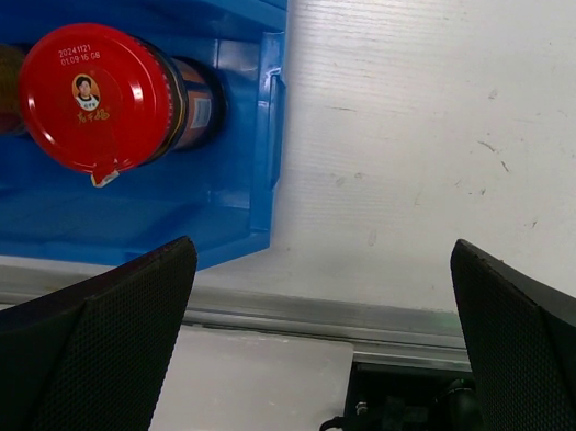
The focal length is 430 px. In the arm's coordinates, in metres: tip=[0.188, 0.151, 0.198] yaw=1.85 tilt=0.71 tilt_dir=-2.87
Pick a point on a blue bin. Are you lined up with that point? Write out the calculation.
Blue bin: pixel (210, 194)
Spot straight below the gripper: (331, 179)
Gap right in the picture ~ -0.094 m
Gap up in the picture ~ -0.014 m
Picture right, in the arm's axes = (cos(yaw), sin(yaw)) = (cos(1.85), sin(1.85)) = (-0.276, 0.961)
Picture up, in the arm's axes = (-sin(yaw), cos(yaw)) = (-0.961, -0.276)
Move = gap right * picture right + gap up * picture up = -0.094 * (-0.276, 0.961) + (-0.014) * (-0.961, -0.276) = (0.039, -0.086) m
Target = tip + move = (0.188, 0.151) + (0.039, -0.086) = (0.227, 0.065) m
Length of the move = sqrt(0.039**2 + (-0.086)**2) = 0.094 m
Lined up (within 0.02 m)? 0.094 >= 0.02, so no
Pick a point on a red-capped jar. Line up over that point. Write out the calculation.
Red-capped jar: pixel (106, 102)
Spot straight below the gripper: (331, 179)
Gap right in the picture ~ -0.097 m
Gap up in the picture ~ 0.051 m
Picture right, in the arm's axes = (cos(yaw), sin(yaw)) = (cos(1.85), sin(1.85)) = (-0.276, 0.961)
Picture up, in the arm's axes = (-sin(yaw), cos(yaw)) = (-0.961, -0.276)
Move = gap right * picture right + gap up * picture up = -0.097 * (-0.276, 0.961) + 0.051 * (-0.961, -0.276) = (-0.022, -0.107) m
Target = tip + move = (0.188, 0.151) + (-0.022, -0.107) = (0.166, 0.044) m
Length of the move = sqrt((-0.022)**2 + (-0.107)**2) = 0.109 m
Already lined up (within 0.02 m)? 0.109 >= 0.02, so no
